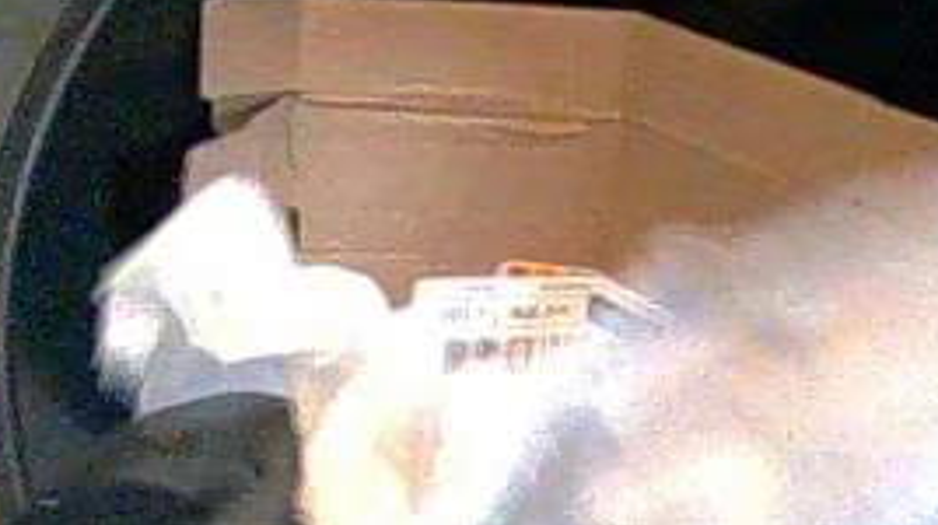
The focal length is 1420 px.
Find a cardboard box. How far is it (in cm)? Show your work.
Location: (439, 138)
Endpoints: (575, 263), (589, 11)
Span in pixels = √((589 - 575)² + (263 - 11)²) = 252 px
Actual span ≈ 7.4 cm
Distance = focal length · actual span / span in pixels = 1420 · 7.4 / 252 = 41.7 cm
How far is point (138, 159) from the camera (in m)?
0.367
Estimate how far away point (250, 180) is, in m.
0.382
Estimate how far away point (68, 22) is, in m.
0.337
